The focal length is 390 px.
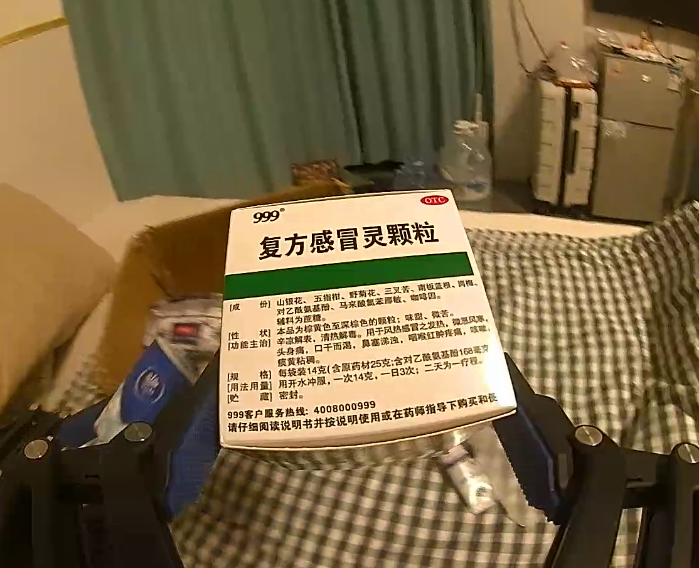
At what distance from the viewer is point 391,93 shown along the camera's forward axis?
6.767ft

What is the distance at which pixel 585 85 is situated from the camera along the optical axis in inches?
50.30

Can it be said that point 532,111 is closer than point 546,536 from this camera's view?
No

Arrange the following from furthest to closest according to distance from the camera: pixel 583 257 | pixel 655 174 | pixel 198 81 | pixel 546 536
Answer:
pixel 655 174
pixel 198 81
pixel 583 257
pixel 546 536

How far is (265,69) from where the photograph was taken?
1.444 m

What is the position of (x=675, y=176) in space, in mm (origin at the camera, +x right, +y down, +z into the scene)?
(1636, -500, 1376)

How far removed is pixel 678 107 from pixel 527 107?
2.763 ft

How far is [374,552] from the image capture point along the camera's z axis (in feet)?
0.919

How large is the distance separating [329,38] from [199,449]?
2344 millimetres

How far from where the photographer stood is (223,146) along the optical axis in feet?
4.503

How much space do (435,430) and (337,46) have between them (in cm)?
233.3

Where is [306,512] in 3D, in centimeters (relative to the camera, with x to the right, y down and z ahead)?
(-4.2, 21.6, 31.9)

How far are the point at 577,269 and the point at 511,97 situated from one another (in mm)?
1712

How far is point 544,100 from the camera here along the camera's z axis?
137.5 cm

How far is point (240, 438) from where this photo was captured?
0.287 ft

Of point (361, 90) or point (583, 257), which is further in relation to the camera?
point (361, 90)

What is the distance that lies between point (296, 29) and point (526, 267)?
1806mm

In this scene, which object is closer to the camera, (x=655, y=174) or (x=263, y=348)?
(x=263, y=348)

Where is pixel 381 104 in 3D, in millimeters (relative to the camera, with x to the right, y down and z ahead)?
(186, -1076, 2150)

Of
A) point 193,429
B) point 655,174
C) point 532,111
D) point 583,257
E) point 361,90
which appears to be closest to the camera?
point 193,429

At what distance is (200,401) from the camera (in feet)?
0.288

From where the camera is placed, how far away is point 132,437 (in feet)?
0.239

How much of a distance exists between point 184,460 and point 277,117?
1719 millimetres
